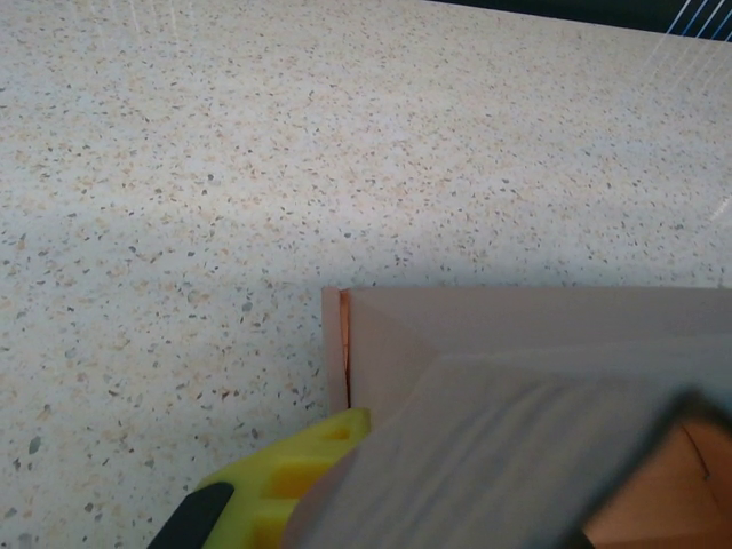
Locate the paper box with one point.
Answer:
(515, 344)

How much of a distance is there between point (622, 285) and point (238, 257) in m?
0.20

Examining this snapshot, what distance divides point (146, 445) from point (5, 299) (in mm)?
88

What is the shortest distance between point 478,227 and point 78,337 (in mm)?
193

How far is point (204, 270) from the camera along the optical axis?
0.20 meters

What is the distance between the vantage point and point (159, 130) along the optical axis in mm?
250

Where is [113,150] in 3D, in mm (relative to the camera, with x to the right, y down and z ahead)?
(-135, -66, 236)

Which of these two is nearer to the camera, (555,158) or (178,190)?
(178,190)

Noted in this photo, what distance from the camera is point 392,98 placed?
0.31 m

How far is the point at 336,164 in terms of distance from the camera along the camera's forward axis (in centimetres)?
25.6

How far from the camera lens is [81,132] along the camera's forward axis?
0.24m

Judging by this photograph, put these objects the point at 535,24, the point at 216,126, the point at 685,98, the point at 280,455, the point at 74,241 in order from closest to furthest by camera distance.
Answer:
1. the point at 280,455
2. the point at 74,241
3. the point at 216,126
4. the point at 685,98
5. the point at 535,24

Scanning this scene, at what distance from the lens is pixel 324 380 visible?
17.6cm

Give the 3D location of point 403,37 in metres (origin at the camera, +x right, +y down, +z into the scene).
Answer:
(0.031, -0.196, 0.366)

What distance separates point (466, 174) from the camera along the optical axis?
267mm

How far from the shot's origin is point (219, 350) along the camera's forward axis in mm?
177

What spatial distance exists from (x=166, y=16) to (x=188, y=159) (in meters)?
0.17

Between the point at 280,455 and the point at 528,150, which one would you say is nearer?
the point at 280,455
